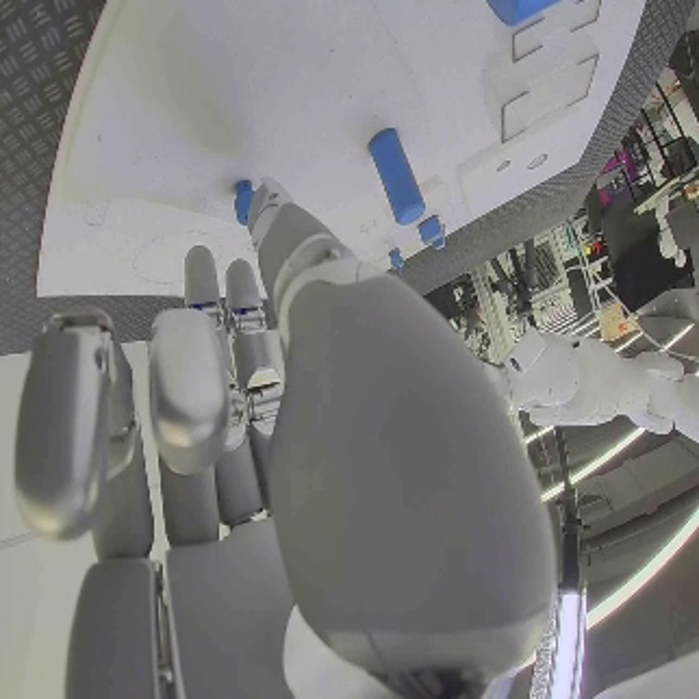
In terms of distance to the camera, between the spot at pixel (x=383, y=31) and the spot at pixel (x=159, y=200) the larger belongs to the spot at pixel (x=159, y=200).
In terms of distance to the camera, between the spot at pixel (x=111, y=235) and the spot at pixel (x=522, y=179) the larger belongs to the spot at pixel (x=522, y=179).
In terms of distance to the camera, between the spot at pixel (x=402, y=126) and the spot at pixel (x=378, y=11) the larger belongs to the spot at pixel (x=402, y=126).
